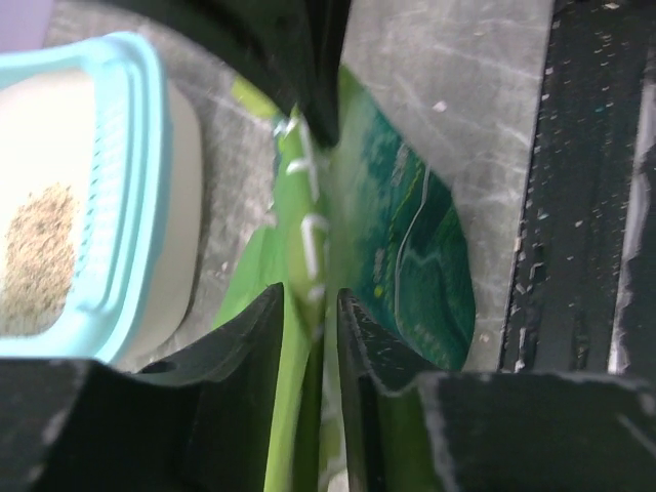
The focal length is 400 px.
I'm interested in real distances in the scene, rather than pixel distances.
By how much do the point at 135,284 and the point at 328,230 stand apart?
21.3cm

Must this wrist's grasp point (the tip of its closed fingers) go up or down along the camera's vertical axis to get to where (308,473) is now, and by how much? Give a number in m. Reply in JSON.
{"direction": "down", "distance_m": 0.056}

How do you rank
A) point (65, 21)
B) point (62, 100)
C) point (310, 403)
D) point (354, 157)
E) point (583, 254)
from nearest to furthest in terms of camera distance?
point (310, 403) → point (354, 157) → point (583, 254) → point (62, 100) → point (65, 21)

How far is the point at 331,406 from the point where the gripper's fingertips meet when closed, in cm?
4.0

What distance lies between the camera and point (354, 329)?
0.103m

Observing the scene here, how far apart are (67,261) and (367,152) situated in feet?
1.492

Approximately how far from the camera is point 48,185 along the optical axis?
537 millimetres

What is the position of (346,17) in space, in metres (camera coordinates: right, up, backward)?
(0.008, 0.094, -0.162)

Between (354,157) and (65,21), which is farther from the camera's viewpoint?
(65,21)

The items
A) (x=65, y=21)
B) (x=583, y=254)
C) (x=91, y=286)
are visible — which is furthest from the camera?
(x=65, y=21)

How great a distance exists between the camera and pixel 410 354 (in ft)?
0.288

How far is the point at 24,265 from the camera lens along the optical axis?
519 millimetres

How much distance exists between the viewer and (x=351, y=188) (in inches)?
7.24

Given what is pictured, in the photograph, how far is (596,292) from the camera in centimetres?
26.1

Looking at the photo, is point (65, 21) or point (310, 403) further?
point (65, 21)

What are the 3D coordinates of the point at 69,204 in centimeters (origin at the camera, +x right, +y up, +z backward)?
(-33.0, 5.6, -50.9)

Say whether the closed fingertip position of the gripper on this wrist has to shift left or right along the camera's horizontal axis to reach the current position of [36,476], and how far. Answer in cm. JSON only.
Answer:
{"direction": "left", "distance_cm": 1.6}

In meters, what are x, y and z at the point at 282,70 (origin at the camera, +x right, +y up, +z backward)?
(-0.015, 0.061, -0.136)

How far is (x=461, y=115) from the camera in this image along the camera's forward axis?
32.1cm

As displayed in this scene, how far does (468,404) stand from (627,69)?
0.341 meters

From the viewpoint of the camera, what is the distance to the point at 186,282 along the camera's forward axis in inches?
15.18

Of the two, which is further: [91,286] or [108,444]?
[91,286]

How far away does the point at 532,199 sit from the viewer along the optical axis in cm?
28.8

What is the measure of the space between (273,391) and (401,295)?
0.096 m

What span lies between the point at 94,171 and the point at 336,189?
0.274 m

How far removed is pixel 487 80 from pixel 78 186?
48.8 centimetres

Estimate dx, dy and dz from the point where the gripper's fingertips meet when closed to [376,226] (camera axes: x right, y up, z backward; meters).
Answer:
(0.030, 0.028, -0.042)
